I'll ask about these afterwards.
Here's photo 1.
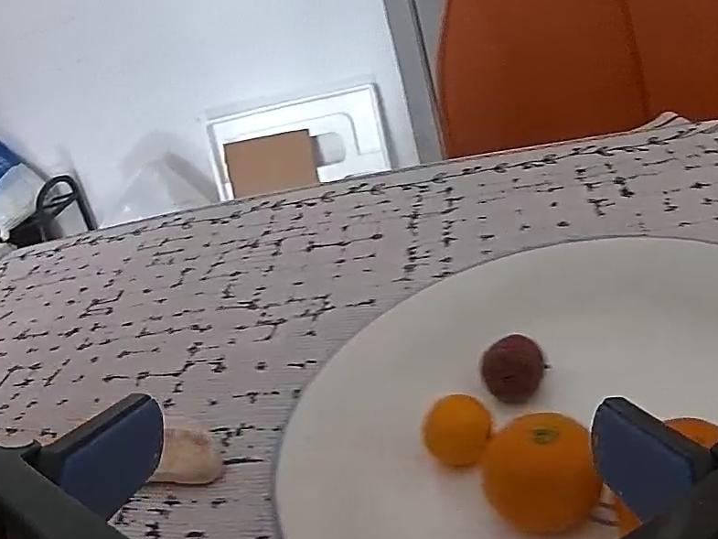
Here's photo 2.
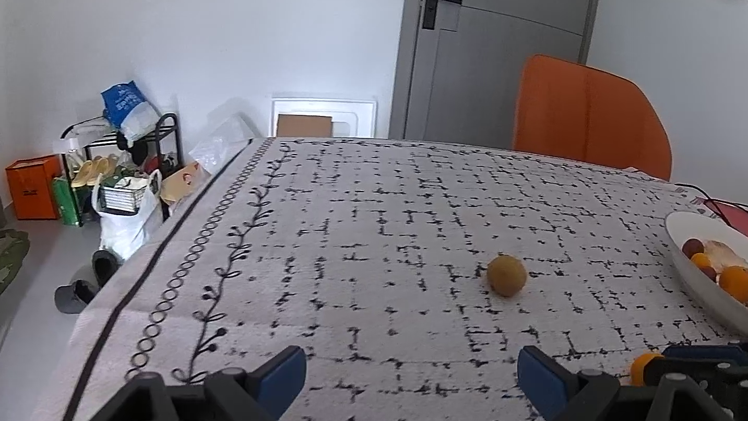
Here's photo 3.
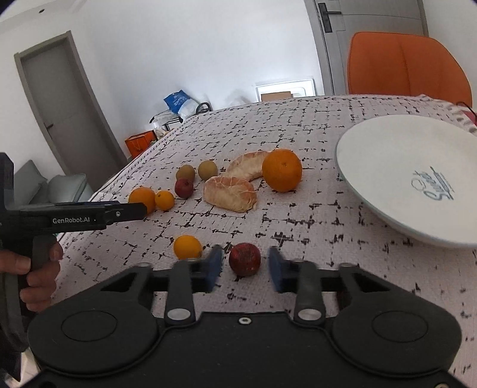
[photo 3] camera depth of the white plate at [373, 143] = 0.212 meters
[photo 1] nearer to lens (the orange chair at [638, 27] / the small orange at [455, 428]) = the small orange
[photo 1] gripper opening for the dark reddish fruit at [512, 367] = 0.025 meters
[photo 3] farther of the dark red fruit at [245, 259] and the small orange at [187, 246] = the small orange
